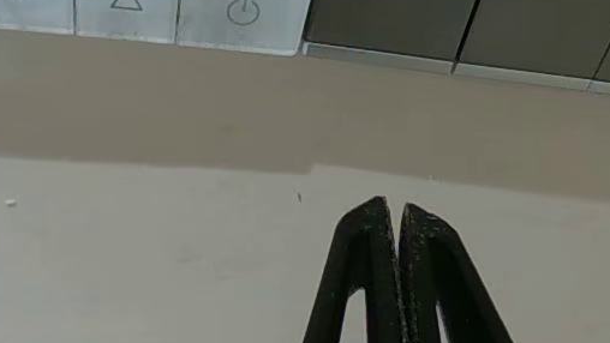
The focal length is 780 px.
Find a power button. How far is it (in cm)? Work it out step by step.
Position in the image: (241, 6)
Edge pixels: (181, 5), (304, 17)
Size in pixels = sqrt((304 - 181)^2 + (17 - 5)^2) = 124 px
True size ≈ 2.0 cm
Depth = focal length * true size / size in pixels = 780 * 2.0 / 124 = 12.6 cm
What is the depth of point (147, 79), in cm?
15.5
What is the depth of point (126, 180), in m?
0.17
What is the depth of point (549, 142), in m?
0.19
